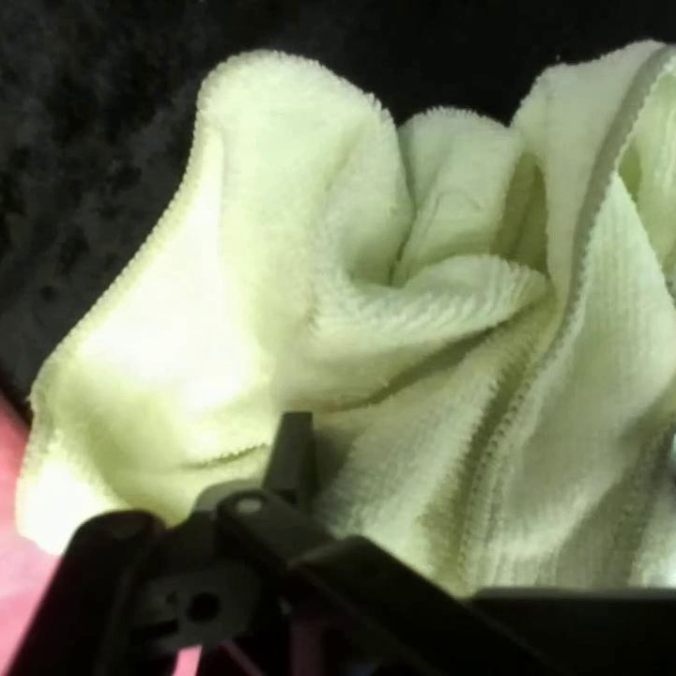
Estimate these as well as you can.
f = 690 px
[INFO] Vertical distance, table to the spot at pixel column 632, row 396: 0.066 m
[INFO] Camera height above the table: 0.200 m
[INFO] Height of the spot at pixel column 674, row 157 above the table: 0.047 m
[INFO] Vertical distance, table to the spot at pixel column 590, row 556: 0.075 m
